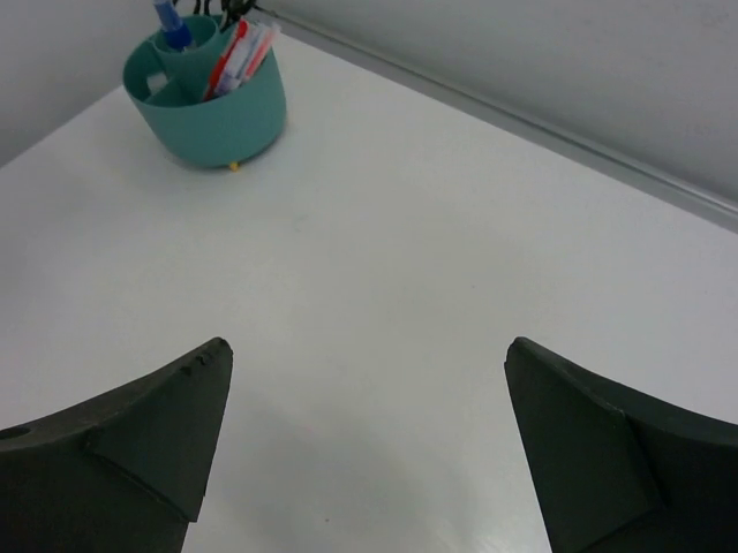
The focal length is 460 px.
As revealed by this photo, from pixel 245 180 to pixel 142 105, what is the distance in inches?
4.53

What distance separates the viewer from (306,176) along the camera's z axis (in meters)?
0.476

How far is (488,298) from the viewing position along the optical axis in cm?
38.8

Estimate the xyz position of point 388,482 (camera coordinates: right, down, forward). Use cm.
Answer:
(1.0, 14.5, 32.4)

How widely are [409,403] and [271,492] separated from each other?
0.120m

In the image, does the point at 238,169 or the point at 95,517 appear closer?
the point at 95,517

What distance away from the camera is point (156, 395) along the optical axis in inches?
3.84

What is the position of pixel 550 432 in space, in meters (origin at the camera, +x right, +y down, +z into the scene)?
(0.044, 0.039, 0.113)

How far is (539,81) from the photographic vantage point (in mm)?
505

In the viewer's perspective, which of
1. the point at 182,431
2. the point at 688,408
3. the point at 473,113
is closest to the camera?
the point at 182,431

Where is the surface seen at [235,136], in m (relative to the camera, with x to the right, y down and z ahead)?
(-0.137, -0.141, 0.446)

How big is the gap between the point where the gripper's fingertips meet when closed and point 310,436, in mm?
222

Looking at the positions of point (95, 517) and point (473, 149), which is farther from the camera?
point (473, 149)

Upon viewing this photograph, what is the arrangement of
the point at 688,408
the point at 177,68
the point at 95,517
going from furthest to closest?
the point at 177,68 → the point at 688,408 → the point at 95,517

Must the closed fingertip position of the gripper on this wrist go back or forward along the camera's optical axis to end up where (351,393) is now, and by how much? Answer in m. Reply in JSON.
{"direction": "forward", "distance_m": 0.209}

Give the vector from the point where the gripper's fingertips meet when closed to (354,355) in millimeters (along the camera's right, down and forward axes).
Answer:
(-15, 39, 224)

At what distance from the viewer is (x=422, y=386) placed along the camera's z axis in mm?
356

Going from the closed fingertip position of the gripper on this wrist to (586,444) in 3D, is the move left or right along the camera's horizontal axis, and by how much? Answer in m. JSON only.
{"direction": "right", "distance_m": 0.046}

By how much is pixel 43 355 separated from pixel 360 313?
28.4cm

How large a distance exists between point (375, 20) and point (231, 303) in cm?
43.1

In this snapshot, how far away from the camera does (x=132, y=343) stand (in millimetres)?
395

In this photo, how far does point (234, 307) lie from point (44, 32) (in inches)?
18.45

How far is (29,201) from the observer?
49.2 centimetres

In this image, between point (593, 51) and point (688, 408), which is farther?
point (593, 51)

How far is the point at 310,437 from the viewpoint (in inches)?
13.51

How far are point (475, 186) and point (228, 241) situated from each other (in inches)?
9.81

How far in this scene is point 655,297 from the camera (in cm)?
37.6
